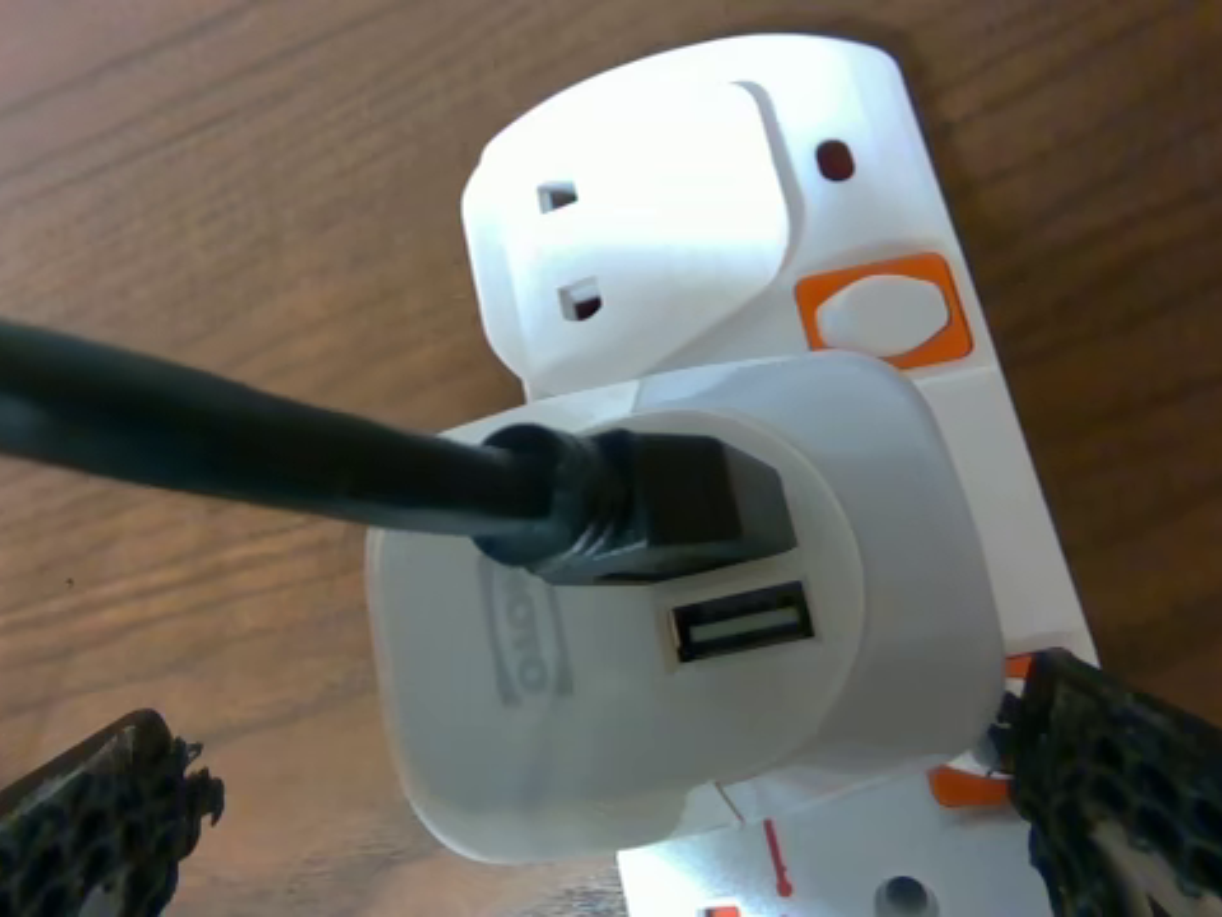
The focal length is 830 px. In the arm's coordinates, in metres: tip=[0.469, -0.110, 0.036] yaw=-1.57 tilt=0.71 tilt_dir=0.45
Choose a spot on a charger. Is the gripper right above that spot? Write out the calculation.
Charger: at (141, 419)
Where the gripper would land: (563, 757)
Error right in the image ≈ 0.010 m, ignoring height (the point only appears left of the landing spot because of the viewpoint)
Error up in the image ≈ 0.022 m
Image right, in the arm's axes = (cos(yaw), sin(yaw)) = (cos(-1.57), sin(-1.57)) = (0.001, -1.000)
Image up, in the arm's axes = (-sin(yaw), cos(yaw)) = (1.000, 0.001)
Move = error right × image right + error up × image up = 0.010 × (0.001, -1.000) + 0.022 × (1.000, 0.001) = (0.022, -0.010) m
New position = tip + move = (0.469, -0.110) + (0.022, -0.010) = (0.491, -0.120) m
Length of the move = √(0.022² + (-0.010)²) = 0.024 m
Lined up (within 0.02 m)? 0.024 ≥ 0.02, so no
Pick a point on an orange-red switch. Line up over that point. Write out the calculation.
Orange-red switch: at (877, 312)
Where the gripper would land: (563, 757)
Error right in the image ≈ 0.038 m
Error up in the image ≈ 0.056 m
Image right, in the arm's axes = (cos(yaw), sin(yaw)) = (cos(-1.57), sin(-1.57)) = (0.001, -1.000)
Image up, in the arm's axes = (-sin(yaw), cos(yaw)) = (1.000, 0.001)
Move = error right × image right + error up × image up = 0.038 × (0.001, -1.000) + 0.056 × (1.000, 0.001) = (0.056, -0.038) m
New position = tip + move = (0.469, -0.110) + (0.056, -0.038) = (0.525, -0.148) m
Length of the move = √(0.056² + (-0.038)²) = 0.068 m
Lined up before the move (within 0.02 m)? 0.068 ≥ 0.02, so no
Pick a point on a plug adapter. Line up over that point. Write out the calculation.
Plug adapter: at (625, 635)
Where the gripper would land: (563, 757)
Error right in the image ≈ 0.012 m
Error up in the image ≈ 0.014 m
Image right, in the arm's axes = (cos(yaw), sin(yaw)) = (cos(-1.57), sin(-1.57)) = (0.001, -1.000)
Image up, in the arm's axes = (-sin(yaw), cos(yaw)) = (1.000, 0.001)
Move = error right × image right + error up × image up = 0.012 × (0.001, -1.000) + 0.014 × (1.000, 0.001) = (0.014, -0.012) m
New position = tip + move = (0.469, -0.110) + (0.014, -0.012) = (0.483, -0.122) m
Length of the move = √(0.014² + (-0.012)²) = 0.018 m
Lined up before the move (within 0.02 m)? 0.018 < 0.02, so yes
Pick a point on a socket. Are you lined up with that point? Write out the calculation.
Socket: at (780, 177)
Where the gripper would land: (563, 757)
Error right in the image ≈ 0.026 m
Error up in the image ≈ 0.075 m
Image right, in the arm's axes = (cos(yaw), sin(yaw)) = (cos(-1.57), sin(-1.57)) = (0.001, -1.000)
Image up, in the arm's axes = (-sin(yaw), cos(yaw)) = (1.000, 0.001)
Move = error right × image right + error up × image up = 0.026 × (0.001, -1.000) + 0.075 × (1.000, 0.001) = (0.075, -0.026) m
New position = tip + move = (0.469, -0.110) + (0.075, -0.026) = (0.544, -0.136) m
Length of the move = √(0.075² + (-0.026)²) = 0.079 m
Lined up (within 0.02 m)? 0.079 ≥ 0.02, so no
